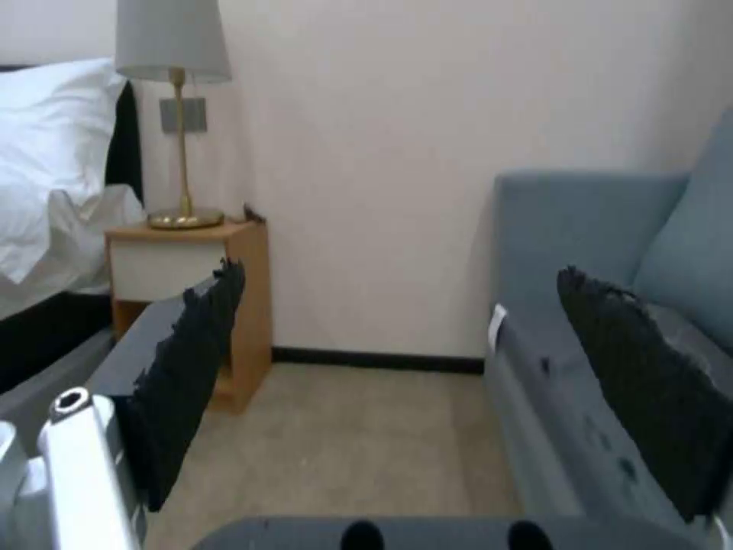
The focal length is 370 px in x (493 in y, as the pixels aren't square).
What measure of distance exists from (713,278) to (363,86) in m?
1.040

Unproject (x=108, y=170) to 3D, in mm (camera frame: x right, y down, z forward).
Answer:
(-916, -283, 1309)

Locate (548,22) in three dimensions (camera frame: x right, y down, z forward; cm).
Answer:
(58.8, -61.8, 119.5)

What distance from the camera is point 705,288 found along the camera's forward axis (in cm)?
82.0

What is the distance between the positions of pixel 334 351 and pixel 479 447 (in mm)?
622

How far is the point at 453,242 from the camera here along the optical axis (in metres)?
1.349

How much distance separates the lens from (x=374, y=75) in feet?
4.221

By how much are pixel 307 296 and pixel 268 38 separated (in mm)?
712

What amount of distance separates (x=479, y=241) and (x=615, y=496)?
0.933 m

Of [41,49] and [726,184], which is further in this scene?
[41,49]

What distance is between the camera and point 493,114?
126.2cm

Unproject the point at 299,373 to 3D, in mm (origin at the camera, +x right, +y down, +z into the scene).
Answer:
(-257, 275, 1415)

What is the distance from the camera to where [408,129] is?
4.277ft

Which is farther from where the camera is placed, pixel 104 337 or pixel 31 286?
pixel 104 337

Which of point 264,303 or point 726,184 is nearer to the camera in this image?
point 726,184

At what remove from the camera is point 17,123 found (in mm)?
1134

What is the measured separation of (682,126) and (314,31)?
1.241 m

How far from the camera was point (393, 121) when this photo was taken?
130.4 centimetres

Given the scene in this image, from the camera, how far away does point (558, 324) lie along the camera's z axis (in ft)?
2.973

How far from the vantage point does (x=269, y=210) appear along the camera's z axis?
1.407 metres

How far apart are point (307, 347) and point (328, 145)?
591 mm
